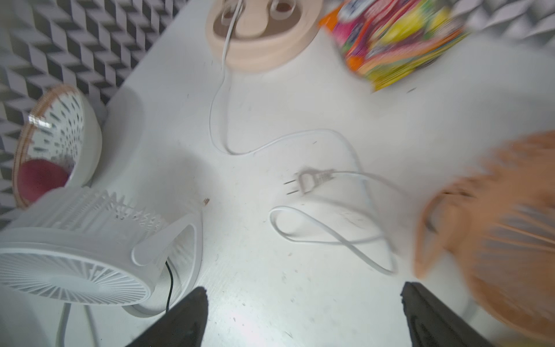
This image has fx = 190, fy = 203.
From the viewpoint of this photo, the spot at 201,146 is 29.6 centimetres away.
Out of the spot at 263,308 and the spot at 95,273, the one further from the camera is the spot at 263,308.
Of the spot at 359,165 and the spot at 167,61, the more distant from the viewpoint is the spot at 167,61.
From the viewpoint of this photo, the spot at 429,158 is 22.3 centimetres away.
